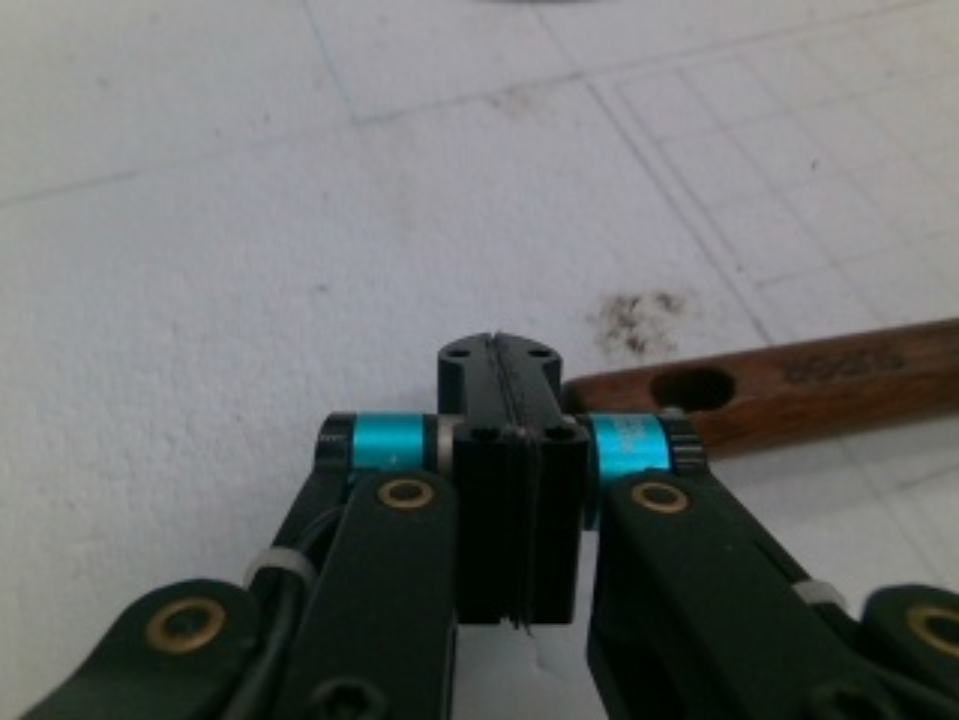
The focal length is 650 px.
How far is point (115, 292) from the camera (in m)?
0.142
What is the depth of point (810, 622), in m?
0.053
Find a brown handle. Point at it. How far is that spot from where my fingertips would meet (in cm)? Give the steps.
Where the fingertips would meet: at (487, 403), depth: about 11.4 cm
Brown handle: at (804, 391), depth: about 11.3 cm
Forward = object depth - fingertip depth = 11.3 - 11.4 = -0.1 cm
Right of the fingertips: about 5.6 cm
Down from the fingertips: about -0.2 cm
Straight-line distance = sqrt(forward^2 + right^2 + down^2) = sqrt((-0.1)^2 + 5.6^2 + (-0.2)^2) = 5.6 cm
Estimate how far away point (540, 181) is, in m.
0.159
